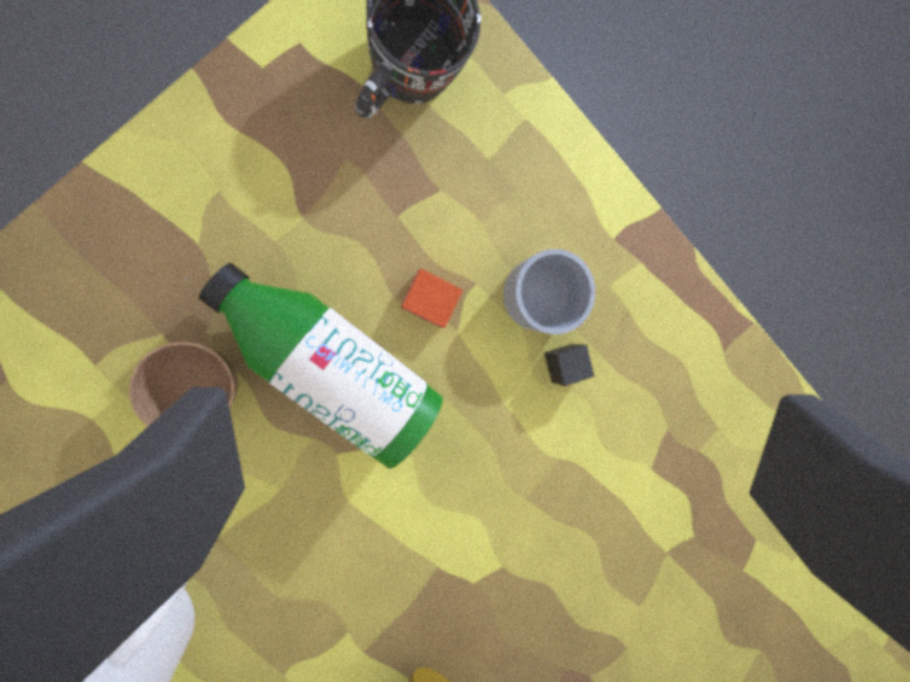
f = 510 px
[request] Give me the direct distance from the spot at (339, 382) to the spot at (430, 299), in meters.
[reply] 0.09 meters
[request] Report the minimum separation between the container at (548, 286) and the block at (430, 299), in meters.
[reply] 0.03 meters
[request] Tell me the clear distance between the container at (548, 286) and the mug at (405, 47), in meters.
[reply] 0.13 meters
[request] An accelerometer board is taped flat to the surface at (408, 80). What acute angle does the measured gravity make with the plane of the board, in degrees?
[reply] 4 deg
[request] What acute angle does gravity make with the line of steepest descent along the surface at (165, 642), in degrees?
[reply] 0 deg
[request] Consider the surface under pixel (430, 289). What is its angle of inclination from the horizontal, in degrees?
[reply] 0 deg
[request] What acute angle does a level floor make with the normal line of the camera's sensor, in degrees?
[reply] 77 deg
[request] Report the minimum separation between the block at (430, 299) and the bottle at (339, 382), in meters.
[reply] 0.03 meters
